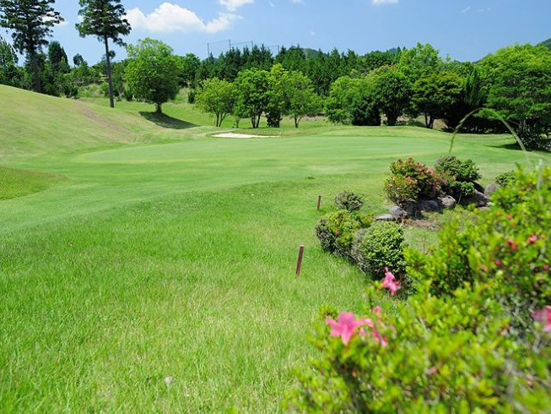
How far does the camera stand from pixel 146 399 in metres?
3.03

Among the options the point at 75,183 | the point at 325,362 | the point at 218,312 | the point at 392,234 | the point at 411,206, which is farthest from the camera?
the point at 75,183

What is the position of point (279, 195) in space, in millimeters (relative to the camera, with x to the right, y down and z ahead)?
(142, -397, 12968)

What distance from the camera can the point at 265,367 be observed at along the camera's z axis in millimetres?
3510

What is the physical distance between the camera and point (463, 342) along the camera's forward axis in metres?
1.57

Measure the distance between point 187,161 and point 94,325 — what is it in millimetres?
20363

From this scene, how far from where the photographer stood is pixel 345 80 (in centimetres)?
7429

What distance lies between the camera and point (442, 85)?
55.3m

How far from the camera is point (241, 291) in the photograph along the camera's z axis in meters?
5.49

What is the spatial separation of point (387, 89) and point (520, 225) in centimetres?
6243

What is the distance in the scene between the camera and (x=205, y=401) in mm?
3044

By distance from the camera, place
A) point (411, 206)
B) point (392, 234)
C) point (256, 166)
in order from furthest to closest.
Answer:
point (256, 166) > point (411, 206) > point (392, 234)

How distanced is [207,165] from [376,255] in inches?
652

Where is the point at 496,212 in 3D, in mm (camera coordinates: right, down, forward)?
(1290, 32, 2206)

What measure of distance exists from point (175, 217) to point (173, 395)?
266 inches

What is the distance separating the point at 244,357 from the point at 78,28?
217ft

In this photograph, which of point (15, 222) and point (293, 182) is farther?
point (293, 182)

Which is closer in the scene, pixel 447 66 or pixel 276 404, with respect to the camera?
pixel 276 404

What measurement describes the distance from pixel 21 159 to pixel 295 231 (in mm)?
28332

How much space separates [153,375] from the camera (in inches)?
132

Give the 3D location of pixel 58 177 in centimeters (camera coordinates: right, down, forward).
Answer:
(-1085, -150, 1835)

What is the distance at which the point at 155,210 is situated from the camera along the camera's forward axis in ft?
32.9

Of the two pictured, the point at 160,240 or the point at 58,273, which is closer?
the point at 58,273
